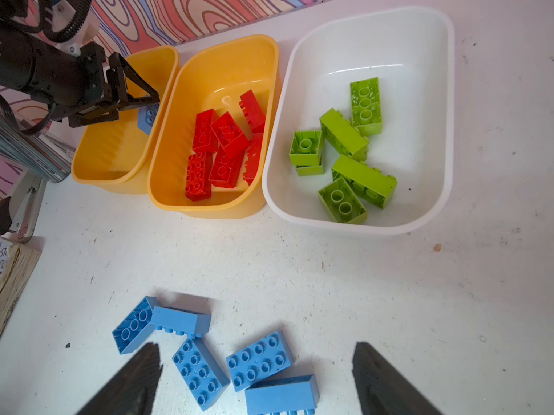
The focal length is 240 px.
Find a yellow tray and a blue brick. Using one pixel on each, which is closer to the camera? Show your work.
Yellow tray: at (234, 67), depth ≈ 38.3 cm
Blue brick: at (265, 357), depth ≈ 24.6 cm
Depths: 24.6 < 38.3
Closer to the camera: blue brick
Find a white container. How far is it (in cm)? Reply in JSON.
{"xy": [394, 46], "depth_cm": 29.7}
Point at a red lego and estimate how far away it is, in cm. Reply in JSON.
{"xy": [249, 103], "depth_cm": 34.5}
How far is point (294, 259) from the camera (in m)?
0.29
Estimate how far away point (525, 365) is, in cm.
19.3
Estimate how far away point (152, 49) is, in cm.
42.8
